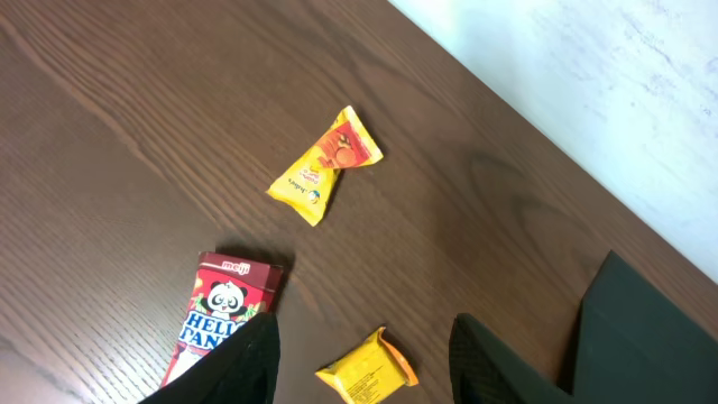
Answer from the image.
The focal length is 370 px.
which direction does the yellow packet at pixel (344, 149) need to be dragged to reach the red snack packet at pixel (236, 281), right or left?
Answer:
left
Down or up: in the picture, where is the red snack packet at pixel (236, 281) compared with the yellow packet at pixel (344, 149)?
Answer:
down
